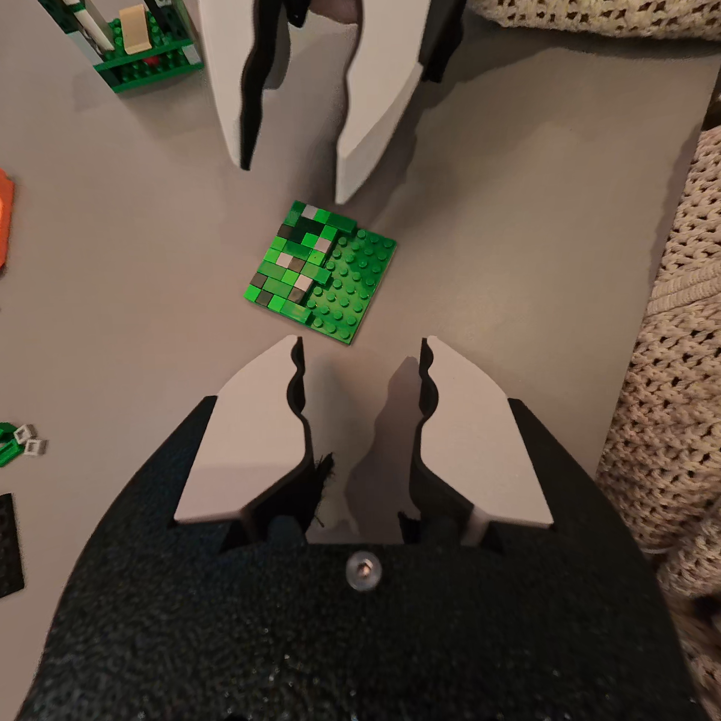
What's farther from the viewpoint: the spot at pixel (682,140) or the spot at pixel (55,64)?
The spot at pixel (55,64)

What's farther from the viewpoint: the spot at pixel (608,50) or the spot at pixel (325,472)?
The spot at pixel (608,50)

Looking at this photo, what's the depth of the spot at pixel (210,162)?
19.1cm

How far is the spot at pixel (12,542) from me, looking through this camera?
15.4cm

Please tell me the depth of the spot at pixel (173,204) as seen from the camera.
18.7cm

Estimate, in the real 3D scene, the distance from the spot at pixel (682,140) to the spot at pixel (55,64).
40.9cm

